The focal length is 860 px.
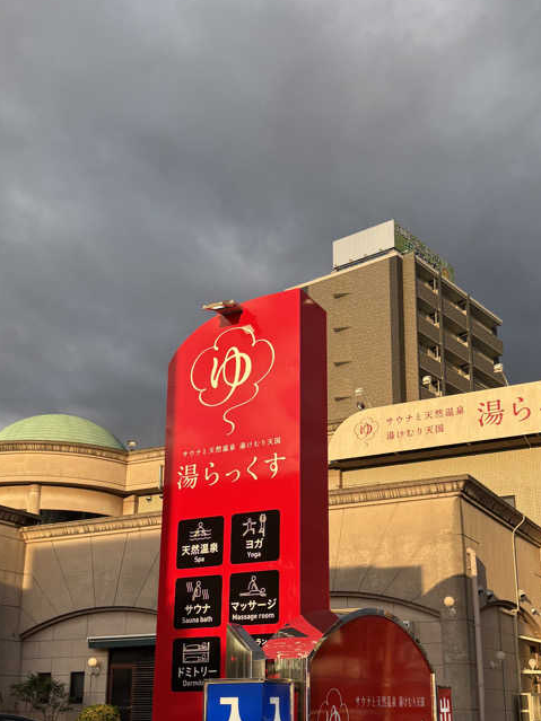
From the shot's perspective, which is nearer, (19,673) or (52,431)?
(19,673)

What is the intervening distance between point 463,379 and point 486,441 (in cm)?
4533

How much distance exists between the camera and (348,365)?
71.0 m

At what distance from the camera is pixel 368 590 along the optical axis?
21459 millimetres

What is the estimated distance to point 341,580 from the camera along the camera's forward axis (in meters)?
21.9

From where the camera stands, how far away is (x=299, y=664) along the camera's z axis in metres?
5.94

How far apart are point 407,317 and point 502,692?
51370 mm

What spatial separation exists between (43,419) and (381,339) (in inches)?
1401

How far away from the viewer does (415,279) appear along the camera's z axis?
72.0 meters

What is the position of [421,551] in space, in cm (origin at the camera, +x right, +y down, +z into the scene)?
(381, 480, 2110)

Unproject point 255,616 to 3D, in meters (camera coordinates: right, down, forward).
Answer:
(-0.15, 2.60, 8.50)

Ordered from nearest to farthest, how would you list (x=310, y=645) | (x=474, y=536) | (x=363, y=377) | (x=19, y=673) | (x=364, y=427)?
(x=310, y=645) → (x=474, y=536) → (x=19, y=673) → (x=364, y=427) → (x=363, y=377)

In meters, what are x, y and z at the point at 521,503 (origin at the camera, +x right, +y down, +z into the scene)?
(9.13, 5.21, 30.55)

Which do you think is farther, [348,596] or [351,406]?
[351,406]

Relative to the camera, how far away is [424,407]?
3348 cm

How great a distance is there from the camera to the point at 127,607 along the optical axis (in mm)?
25214

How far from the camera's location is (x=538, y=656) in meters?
25.5

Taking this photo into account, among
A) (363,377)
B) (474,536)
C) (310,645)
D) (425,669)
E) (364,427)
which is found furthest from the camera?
(363,377)

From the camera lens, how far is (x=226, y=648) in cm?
602

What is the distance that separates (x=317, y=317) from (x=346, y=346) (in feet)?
205

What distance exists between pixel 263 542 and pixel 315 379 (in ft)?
6.10

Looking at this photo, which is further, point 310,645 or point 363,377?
point 363,377

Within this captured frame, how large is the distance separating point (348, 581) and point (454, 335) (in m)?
58.0
